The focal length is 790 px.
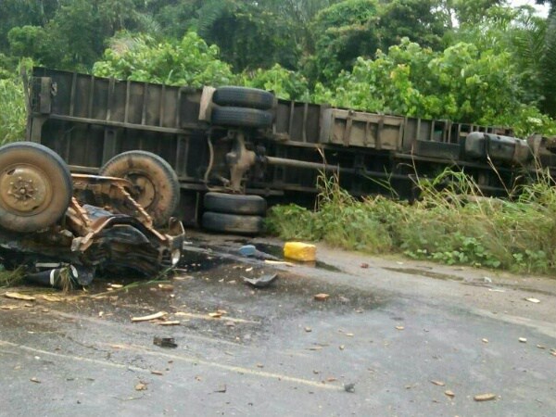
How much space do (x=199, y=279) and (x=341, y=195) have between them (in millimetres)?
4759

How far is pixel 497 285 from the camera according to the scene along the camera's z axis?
9.45 metres

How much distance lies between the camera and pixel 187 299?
7.72m

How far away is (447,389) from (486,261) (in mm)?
5462

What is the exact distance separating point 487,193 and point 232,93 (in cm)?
502

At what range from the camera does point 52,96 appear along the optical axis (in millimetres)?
12497

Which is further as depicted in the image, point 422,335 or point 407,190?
point 407,190

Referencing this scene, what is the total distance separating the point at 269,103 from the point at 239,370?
25.0 feet

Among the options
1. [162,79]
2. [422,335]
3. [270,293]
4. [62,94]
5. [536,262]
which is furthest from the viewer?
[162,79]

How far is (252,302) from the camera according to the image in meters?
7.76

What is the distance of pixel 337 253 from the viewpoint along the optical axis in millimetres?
11388

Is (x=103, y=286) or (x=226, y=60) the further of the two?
(x=226, y=60)

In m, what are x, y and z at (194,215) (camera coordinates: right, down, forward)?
(-1.41, 0.12, 13.26)

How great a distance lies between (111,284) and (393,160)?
7.16m

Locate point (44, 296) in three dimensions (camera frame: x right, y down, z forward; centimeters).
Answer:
(-220, 83, 746)

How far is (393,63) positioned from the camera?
16.6m

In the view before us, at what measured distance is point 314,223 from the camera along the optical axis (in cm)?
1265

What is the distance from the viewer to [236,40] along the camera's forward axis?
29.8 metres

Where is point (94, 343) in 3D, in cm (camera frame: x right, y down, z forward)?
(-142, 104, 611)

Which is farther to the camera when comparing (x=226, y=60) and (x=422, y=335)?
(x=226, y=60)

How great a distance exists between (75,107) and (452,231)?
20.6 ft

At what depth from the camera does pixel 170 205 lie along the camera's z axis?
993 centimetres

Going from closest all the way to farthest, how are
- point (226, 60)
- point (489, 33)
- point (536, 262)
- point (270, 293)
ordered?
point (270, 293) < point (536, 262) < point (489, 33) < point (226, 60)
